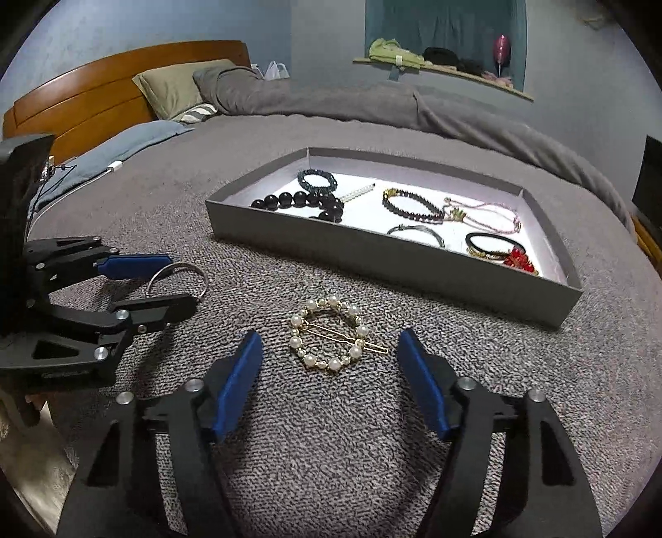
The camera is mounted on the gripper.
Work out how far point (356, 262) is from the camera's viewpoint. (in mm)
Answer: 160mm
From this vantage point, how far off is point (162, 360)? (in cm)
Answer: 12.3cm
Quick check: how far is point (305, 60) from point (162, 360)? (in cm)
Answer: 273.6cm
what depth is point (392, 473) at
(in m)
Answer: 0.085m
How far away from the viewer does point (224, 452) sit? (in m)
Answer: 0.092m
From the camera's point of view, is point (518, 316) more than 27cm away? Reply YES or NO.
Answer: NO
